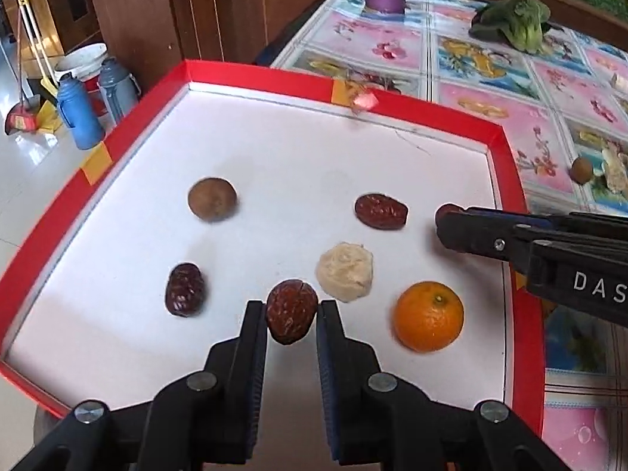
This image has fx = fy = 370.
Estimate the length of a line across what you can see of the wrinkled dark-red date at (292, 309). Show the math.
Physical span ≈ 2.2 cm
Endpoints: (292, 279), (292, 343)
Span in the image = 343 - 279 = 64 px
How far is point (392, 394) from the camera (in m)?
0.072
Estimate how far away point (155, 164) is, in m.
0.235
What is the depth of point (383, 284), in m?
0.182
